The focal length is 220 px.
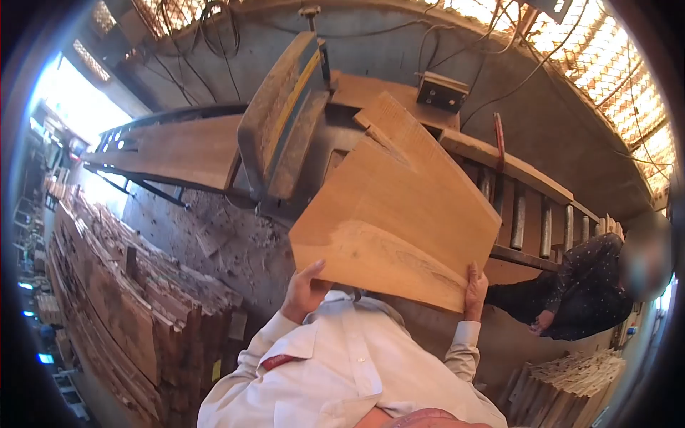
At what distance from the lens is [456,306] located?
0.484 metres

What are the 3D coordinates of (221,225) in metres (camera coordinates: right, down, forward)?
(-1.070, 0.009, 1.620)

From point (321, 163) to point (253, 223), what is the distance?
1.103m

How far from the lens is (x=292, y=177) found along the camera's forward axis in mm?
542

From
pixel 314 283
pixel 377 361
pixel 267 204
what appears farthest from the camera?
pixel 267 204

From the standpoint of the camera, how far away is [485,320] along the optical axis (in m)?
1.676

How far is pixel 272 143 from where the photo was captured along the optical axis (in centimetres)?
48.2

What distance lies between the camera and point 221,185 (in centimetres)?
66.8

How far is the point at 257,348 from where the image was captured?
0.367 metres

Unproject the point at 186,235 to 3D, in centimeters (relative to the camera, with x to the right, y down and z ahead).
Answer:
(-150.6, 9.9, 161.0)

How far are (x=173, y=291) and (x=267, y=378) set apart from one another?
1.050 meters

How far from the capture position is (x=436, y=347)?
5.006 feet

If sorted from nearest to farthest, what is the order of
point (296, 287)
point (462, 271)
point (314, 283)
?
point (296, 287) < point (314, 283) < point (462, 271)

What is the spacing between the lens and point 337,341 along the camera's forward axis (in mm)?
308

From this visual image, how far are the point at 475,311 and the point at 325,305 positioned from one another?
38.5 centimetres

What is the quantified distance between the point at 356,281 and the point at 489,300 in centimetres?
140.8

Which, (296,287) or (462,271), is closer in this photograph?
(296,287)

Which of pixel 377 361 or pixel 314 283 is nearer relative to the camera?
pixel 377 361

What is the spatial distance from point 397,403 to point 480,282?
1.468 ft

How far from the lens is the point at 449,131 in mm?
630

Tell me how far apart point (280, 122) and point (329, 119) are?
0.358 metres

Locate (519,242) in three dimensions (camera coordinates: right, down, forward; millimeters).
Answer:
(669, 68, 663)

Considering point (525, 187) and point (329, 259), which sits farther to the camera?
point (525, 187)
